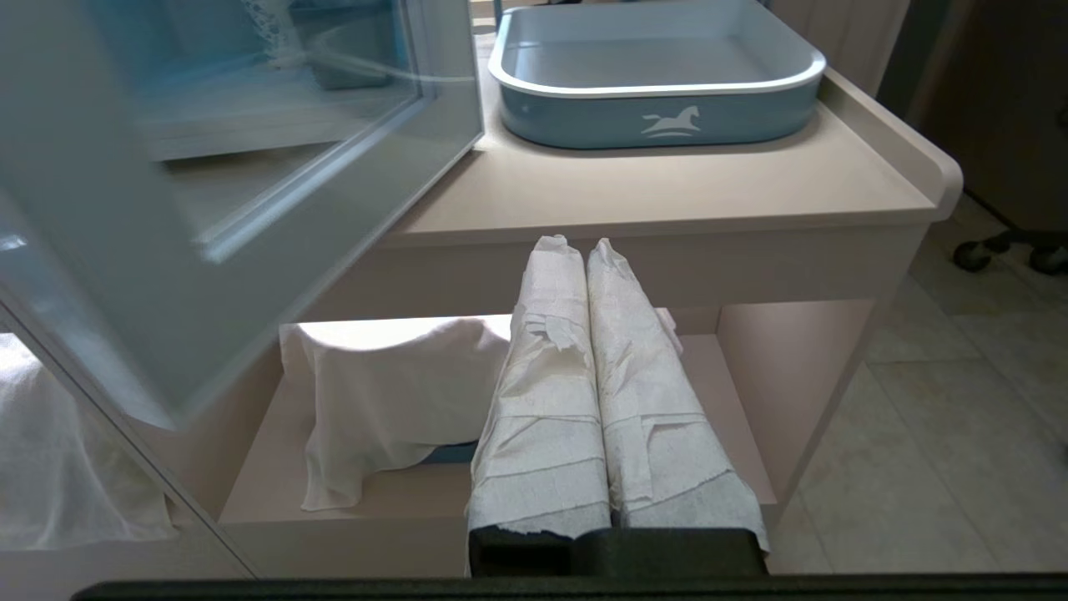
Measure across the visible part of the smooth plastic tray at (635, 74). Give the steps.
Physical span ≈ 31.8 cm
Edges: (497, 80), (825, 67)
Span in pixels = sqrt((825 - 497)^2 + (80 - 67)^2) = 328 px
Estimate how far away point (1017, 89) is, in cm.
174.6
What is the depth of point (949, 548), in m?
1.14
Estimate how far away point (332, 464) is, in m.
0.79
